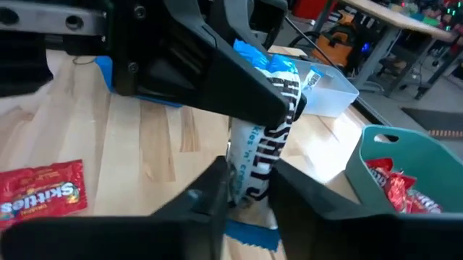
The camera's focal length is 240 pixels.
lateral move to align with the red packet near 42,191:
left 20 cm
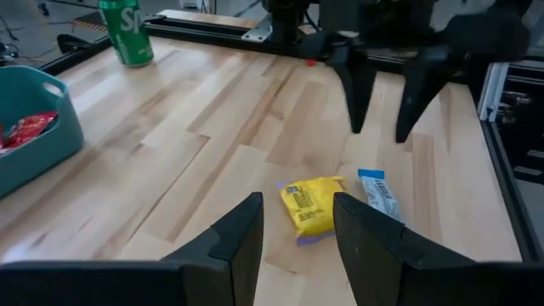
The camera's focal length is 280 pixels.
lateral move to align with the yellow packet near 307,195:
right 2 cm
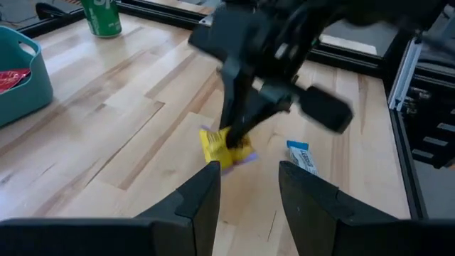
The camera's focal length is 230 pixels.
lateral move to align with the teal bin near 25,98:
left 29 cm
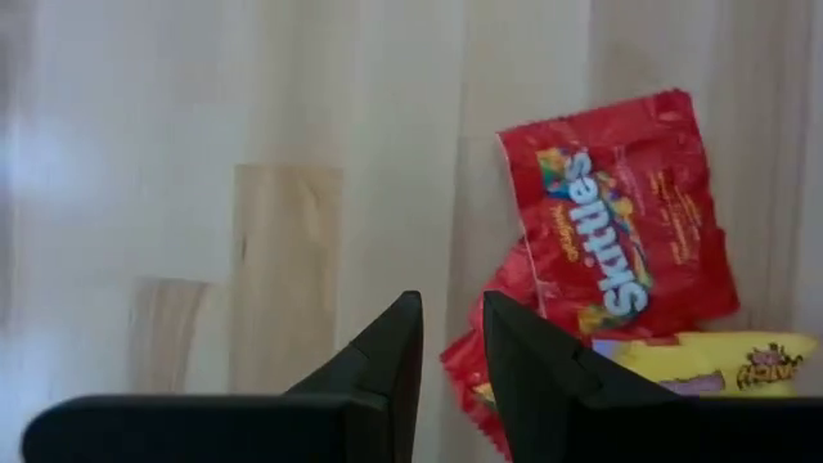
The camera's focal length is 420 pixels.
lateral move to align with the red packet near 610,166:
right 6 cm
